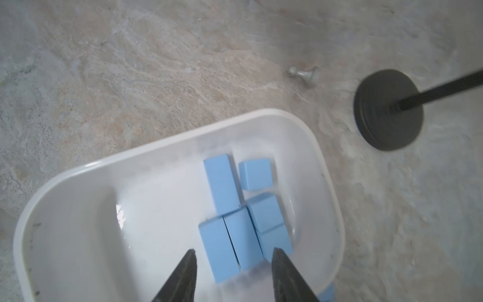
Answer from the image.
Considering only the image's vertical axis, to reach the white tray seen at (81, 260), which way does the blue cube seen at (255, 169) need to move?
down
Tell me whether the blue block seen at (245, 243) needs to go down or up in the image to reach the blue cube seen at (255, 169).
up
Can you confirm whether the blue block seen at (245, 243) is narrower than 6 centimeters? Yes or no?
yes
The white tray seen at (81, 260) is the target. Which way does the blue cube seen at (255, 169) have to move in the image to reach it, right or left?
left
To get to the white tray seen at (81, 260) in this view, which way must the blue block seen at (245, 243) slide, left or right?
left
